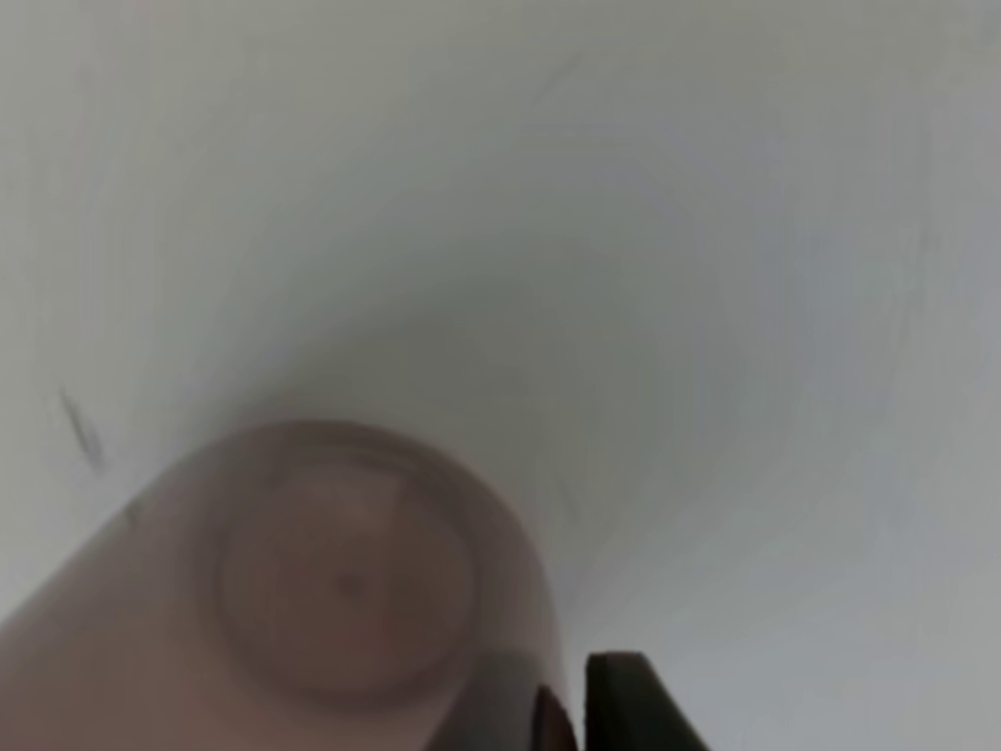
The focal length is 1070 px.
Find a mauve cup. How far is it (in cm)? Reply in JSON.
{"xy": [299, 649], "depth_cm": 16.1}
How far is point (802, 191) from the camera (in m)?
0.143
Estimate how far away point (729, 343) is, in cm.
14.9
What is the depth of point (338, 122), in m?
0.141
